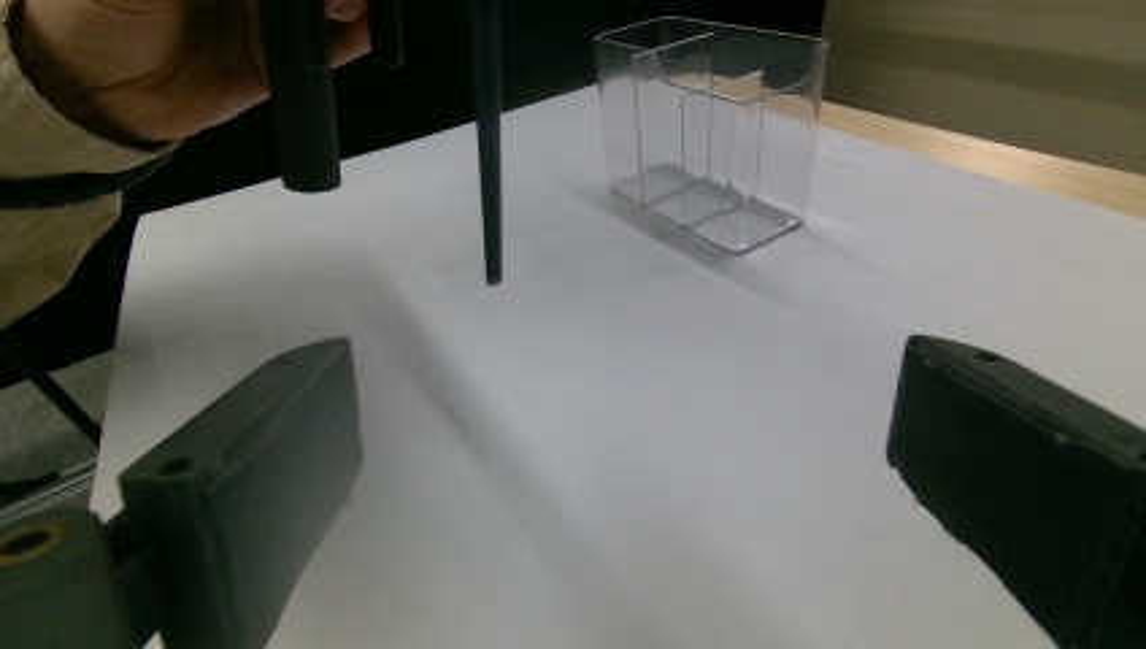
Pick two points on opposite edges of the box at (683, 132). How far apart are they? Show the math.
True size ≈ 12.7 cm
Endpoints: (605, 124), (814, 148)
Size in pixels = √((814 − 605)² + (148 − 124)²) = 210 px
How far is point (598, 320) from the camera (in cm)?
29.3
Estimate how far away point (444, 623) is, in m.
0.18
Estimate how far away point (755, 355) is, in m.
0.26
